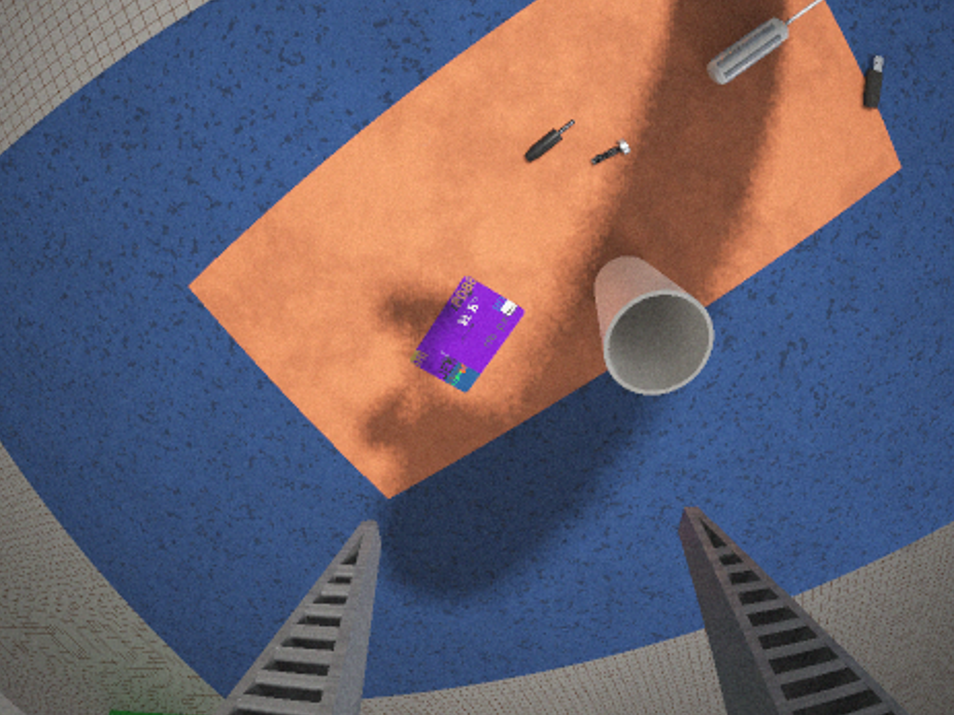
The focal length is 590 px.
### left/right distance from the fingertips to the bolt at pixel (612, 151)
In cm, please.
right: 8 cm

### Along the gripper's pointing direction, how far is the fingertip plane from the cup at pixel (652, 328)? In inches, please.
about 11 in

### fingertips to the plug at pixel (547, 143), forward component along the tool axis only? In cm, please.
about 31 cm

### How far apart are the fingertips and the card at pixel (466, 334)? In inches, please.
about 13 in

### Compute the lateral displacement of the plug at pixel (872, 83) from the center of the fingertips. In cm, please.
right: 29 cm

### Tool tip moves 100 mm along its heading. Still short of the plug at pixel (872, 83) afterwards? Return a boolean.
true

